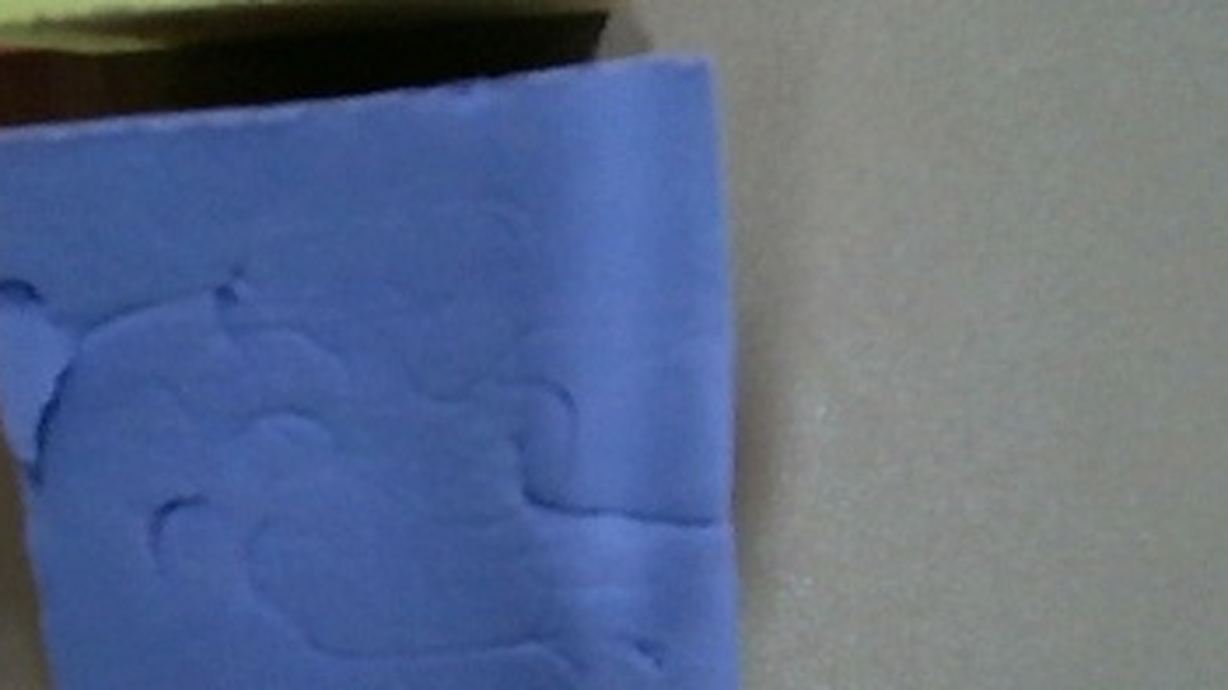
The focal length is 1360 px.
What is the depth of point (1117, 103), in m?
0.149
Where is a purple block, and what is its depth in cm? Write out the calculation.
Location: (369, 373)
Opposite edges: (25, 485), (729, 424)
Size in pixels = sqrt((729 - 25)**2 + (485 - 424)**2) = 707 px
True size ~ 5.7 cm
Distance = focal length * true size / size in pixels = 1360 * 5.7 / 707 = 11.0 cm
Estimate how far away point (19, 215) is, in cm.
10.5
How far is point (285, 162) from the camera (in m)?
0.103
